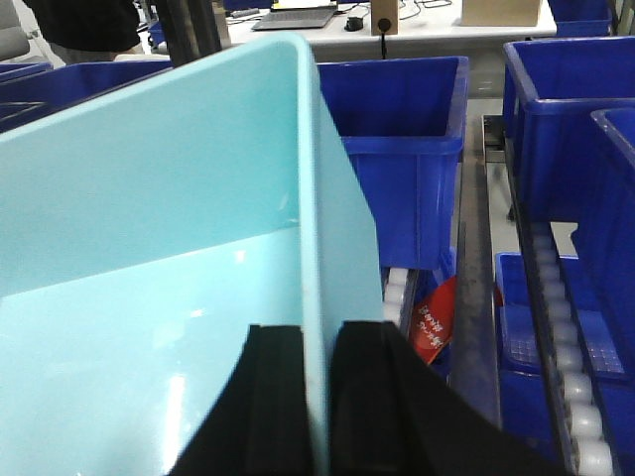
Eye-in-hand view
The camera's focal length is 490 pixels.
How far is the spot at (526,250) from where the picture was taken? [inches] The range from the camera to the spot at (526,250) is 25.5 inches.
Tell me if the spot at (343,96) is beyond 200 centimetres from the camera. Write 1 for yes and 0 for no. 0
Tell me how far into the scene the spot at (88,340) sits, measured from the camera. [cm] The depth of the spot at (88,340) is 23.6 centimetres.
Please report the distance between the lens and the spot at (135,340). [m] The camera is separated from the spot at (135,340) by 0.225 metres.
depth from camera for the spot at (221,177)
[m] The depth of the spot at (221,177) is 0.204 metres.
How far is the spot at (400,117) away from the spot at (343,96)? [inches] The real-world distance between the spot at (400,117) and the spot at (343,96) is approximately 4.6 inches.
